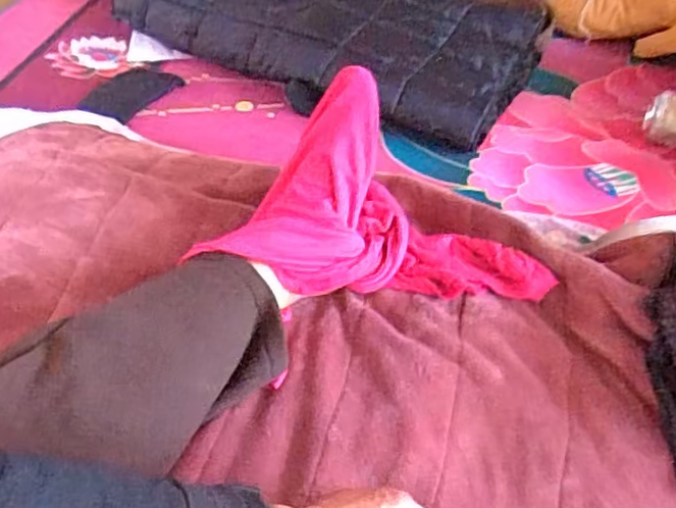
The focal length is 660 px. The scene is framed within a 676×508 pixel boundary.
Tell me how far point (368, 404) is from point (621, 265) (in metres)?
0.286

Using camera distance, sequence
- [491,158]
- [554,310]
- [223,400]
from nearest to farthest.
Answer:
[223,400]
[554,310]
[491,158]

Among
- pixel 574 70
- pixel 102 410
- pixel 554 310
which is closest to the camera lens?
pixel 102 410

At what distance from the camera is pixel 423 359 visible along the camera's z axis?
589mm

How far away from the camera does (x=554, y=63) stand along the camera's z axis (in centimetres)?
114.8

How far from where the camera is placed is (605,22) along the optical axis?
109.5cm

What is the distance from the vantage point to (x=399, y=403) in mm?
560

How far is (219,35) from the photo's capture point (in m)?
0.991

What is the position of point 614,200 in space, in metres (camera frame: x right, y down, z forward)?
(0.345, -0.066, 0.839)

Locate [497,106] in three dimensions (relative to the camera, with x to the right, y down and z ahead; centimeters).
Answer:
(21.7, -20.0, 91.9)

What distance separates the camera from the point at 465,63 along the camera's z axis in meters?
0.930

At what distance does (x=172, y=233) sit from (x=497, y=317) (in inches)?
13.22

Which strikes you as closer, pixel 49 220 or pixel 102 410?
pixel 102 410

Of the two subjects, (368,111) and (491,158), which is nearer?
(368,111)

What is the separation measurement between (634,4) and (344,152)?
703mm

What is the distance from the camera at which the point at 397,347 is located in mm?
599

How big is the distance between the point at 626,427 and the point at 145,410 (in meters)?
0.394

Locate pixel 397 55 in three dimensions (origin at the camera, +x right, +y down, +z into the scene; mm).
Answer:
(82, -275, 934)

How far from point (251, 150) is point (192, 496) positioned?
588mm

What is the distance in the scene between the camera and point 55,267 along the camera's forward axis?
2.127 ft

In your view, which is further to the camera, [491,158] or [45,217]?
[491,158]

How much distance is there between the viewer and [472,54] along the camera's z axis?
944 mm

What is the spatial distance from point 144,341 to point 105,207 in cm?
24.7
